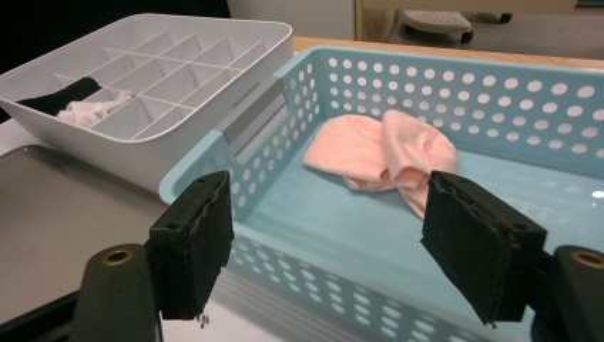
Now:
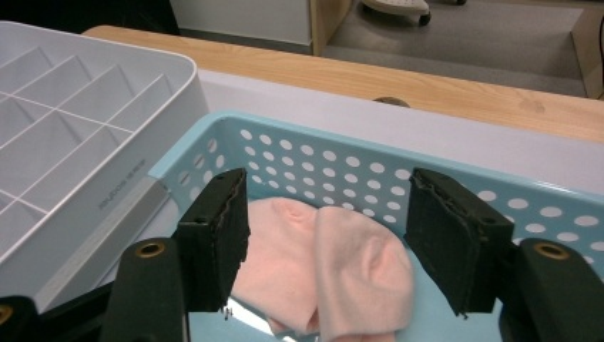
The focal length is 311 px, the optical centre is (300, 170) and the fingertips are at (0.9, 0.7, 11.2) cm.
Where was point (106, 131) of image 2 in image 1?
[224, 73]
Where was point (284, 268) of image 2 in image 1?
[359, 152]
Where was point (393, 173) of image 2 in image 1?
[442, 76]
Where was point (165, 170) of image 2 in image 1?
[284, 73]
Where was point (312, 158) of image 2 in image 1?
[381, 75]
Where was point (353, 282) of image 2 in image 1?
[412, 149]
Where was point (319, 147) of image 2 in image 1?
[387, 63]
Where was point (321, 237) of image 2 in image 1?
[388, 124]
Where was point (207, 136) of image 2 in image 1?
[307, 60]
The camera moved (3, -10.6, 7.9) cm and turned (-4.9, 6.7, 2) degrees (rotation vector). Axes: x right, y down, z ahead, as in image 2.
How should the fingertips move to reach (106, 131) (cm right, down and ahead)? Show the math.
Same point in image 1: (224, 73)
Lens distortion: small
Without the rotation = (224, 73) rotated by (4.9, -6.7, -2) degrees = (177, 42)
Disparity in y = 42 - 131 = -89 px
Pixels from centre = 42 - 170 = -128 px
Depth = (focal length * move down - pixels from centre * move ahead) / disparity = (311 * (-10.6) - (-128) * 7.9) / (-89) = (-3296.6 - (-1011.2)) / (-89) = -2285.4 / (-89) = 25.7 cm
Right of the camera ≈ -16.3 cm
Down from the camera ≈ -3.3 cm
Offset = (right, down, depth) - fingertips = (-16.3, -3.3, 25.7) - (0.9, 0.7, 11.2) = (-17.2, -4.0, 14.5) cm
Would closing now pinch that exact spot? no
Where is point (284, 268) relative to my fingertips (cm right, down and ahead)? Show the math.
Same point in image 1: (359, 152)
Lens distortion: small
Without the rotation = (359, 152) rotated by (4.9, -6.7, -2) degrees = (321, 124)
Disparity in y = 124 - 268 = -144 px
Pixels from centre = 124 - 170 = -46 px
Depth = (focal length * move down - pixels from centre * move ahead) / disparity = (311 * (-10.6) - (-46) * 7.9) / (-144) = (-3296.6 - (-363.4)) / (-144) = -2933.2 / (-144) = 20.4 cm
Right of the camera = (x - centre x) * depth / focal length = (284 - 300) * 20.4 / 311 = -1.0 cm
Down from the camera = (y - centre y) * depth / focal length = (268 - 170) * 20.4 / 311 = 6.4 cm
Offset = (right, down, depth) - fingertips = (-1.0, 6.4, 20.4) - (0.9, 0.7, 11.2) = (-1.9, 5.7, 9.2) cm
Would closing now pinch that exact spot? no
